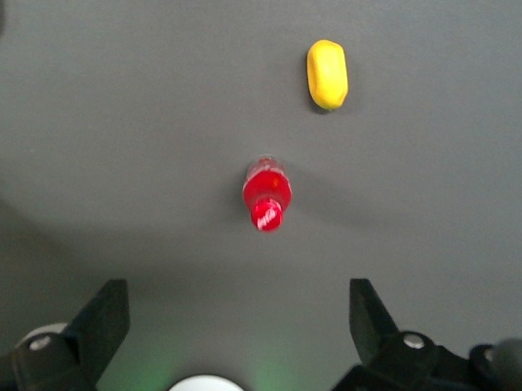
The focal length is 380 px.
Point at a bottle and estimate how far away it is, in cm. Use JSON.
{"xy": [267, 193], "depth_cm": 34.8}
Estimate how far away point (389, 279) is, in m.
0.53
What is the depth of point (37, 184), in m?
0.51
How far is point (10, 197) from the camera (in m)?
0.51
